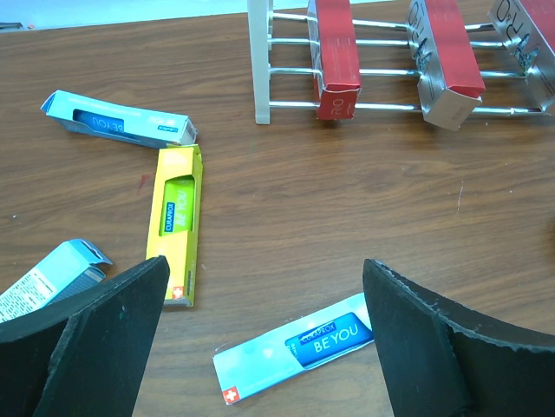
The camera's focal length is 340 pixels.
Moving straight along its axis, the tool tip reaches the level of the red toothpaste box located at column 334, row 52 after 0.285 m.
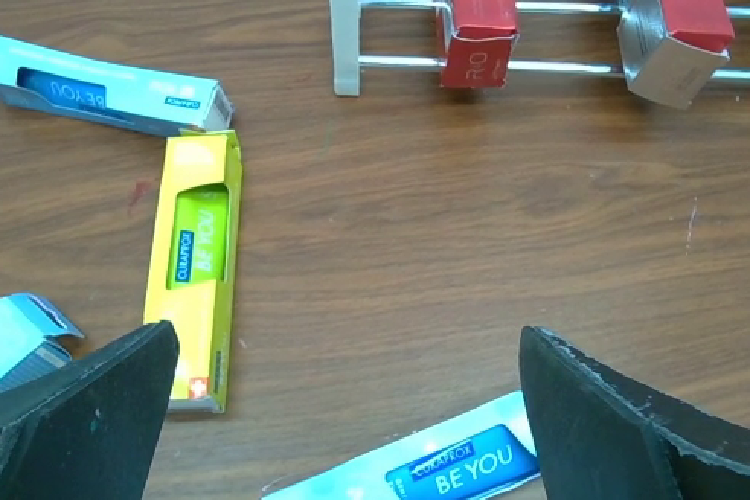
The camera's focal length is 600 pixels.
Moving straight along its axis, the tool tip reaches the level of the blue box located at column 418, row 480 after 0.018 m.
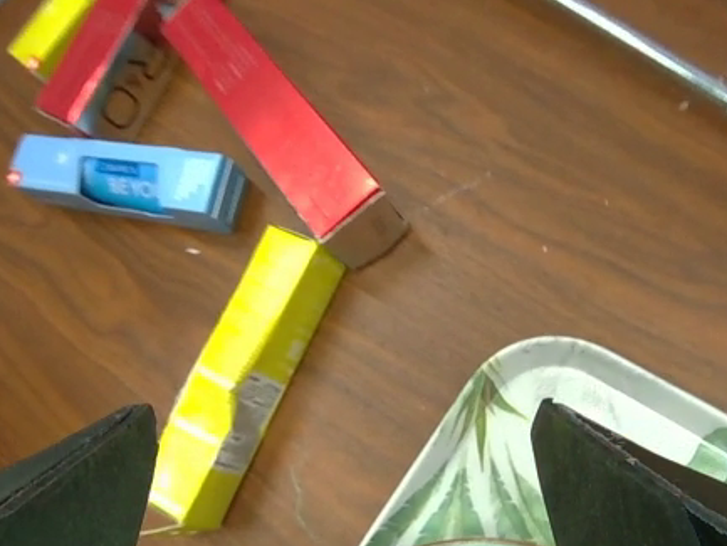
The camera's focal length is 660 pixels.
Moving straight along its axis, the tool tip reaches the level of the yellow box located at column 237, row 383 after 0.111 m.
